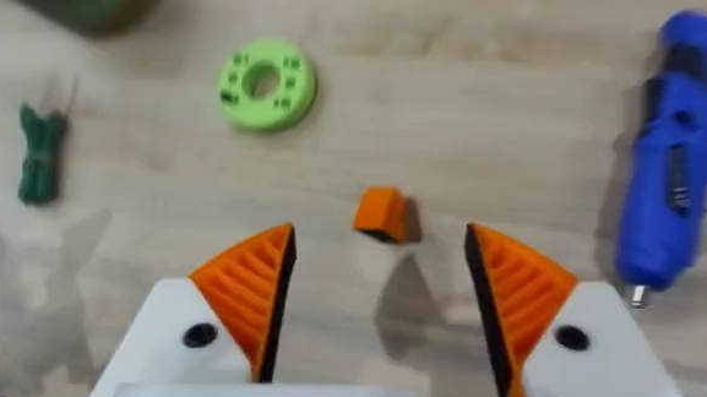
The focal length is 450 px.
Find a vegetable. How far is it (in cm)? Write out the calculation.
Pixel: (43, 155)
Endpoints: (42, 204), (43, 114)
Apparent size = sqrt((43 - 42)^2 + (204 - 114)^2) = 90 px
Real size ≈ 9.0 cm
Depth = focal length * real size / apparent size = 450 * 9.0 / 90 = 45.0 cm
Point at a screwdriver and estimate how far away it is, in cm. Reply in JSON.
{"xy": [674, 146], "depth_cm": 29.8}
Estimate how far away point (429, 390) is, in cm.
34.0
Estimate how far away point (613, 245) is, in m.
0.331
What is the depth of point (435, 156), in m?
0.373
